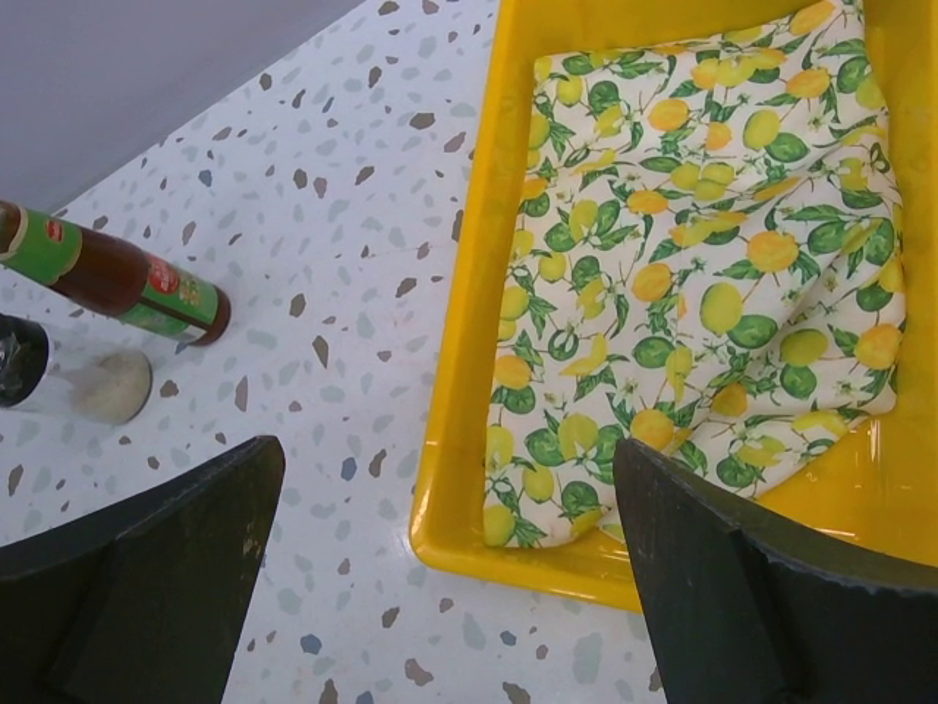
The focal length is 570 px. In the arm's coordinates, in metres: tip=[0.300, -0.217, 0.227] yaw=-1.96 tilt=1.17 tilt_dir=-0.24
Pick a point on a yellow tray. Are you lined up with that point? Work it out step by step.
Yellow tray: at (868, 492)
Where the gripper would land, going straight down: (566, 492)
Gap right in the image ≈ 0.150 m
Gap up in the image ≈ -0.001 m
Image right, in the arm's axes = (cos(yaw), sin(yaw)) = (cos(-1.96), sin(-1.96)) = (-0.379, -0.925)
Image up, in the arm's axes = (-sin(yaw), cos(yaw)) = (0.925, -0.379)
Move = gap right × image right + gap up × image up = 0.150 × (-0.379, -0.925) + (-0.001) × (0.925, -0.379) = (-0.058, -0.138) m
New position = tip + move = (0.300, -0.217) + (-0.058, -0.138) = (0.242, -0.355) m
Length of the move = √((-0.058)² + (-0.138)²) = 0.150 m
Lined up (within 0.02 m)? 0.150 ≥ 0.02, so no
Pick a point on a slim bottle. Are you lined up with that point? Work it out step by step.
Slim bottle: at (103, 272)
Where the gripper would land, going straight down: (566, 492)
Gap right in the image ≈ -0.273 m
Gap up in the image ≈ 0.136 m
Image right, in the arm's axes = (cos(yaw), sin(yaw)) = (cos(-1.96), sin(-1.96)) = (-0.379, -0.925)
Image up, in the arm's axes = (-sin(yaw), cos(yaw)) = (0.925, -0.379)
Move = gap right × image right + gap up × image up = -0.273 × (-0.379, -0.925) + 0.136 × (0.925, -0.379) = (0.229, 0.201) m
New position = tip + move = (0.300, -0.217) + (0.229, 0.201) = (0.529, -0.016) m
Length of the move = √(0.229² + 0.201²) = 0.305 m
Lined up (within 0.02 m)? 0.305 ≥ 0.02, so no
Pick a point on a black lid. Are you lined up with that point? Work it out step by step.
Black lid: at (24, 343)
Where the gripper would land, going straight down: (566, 492)
Gap right in the image ≈ -0.345 m
Gap up in the image ≈ 0.098 m
Image right, in the arm's axes = (cos(yaw), sin(yaw)) = (cos(-1.96), sin(-1.96)) = (-0.379, -0.925)
Image up, in the arm's axes = (-sin(yaw), cos(yaw)) = (0.925, -0.379)
Move = gap right × image right + gap up × image up = -0.345 × (-0.379, -0.925) + 0.098 × (0.925, -0.379) = (0.221, 0.282) m
New position = tip + move = (0.300, -0.217) + (0.221, 0.282) = (0.521, 0.065) m
Length of the move = √(0.221² + 0.282²) = 0.358 m
Lined up (within 0.02 m)? 0.358 ≥ 0.02, so no
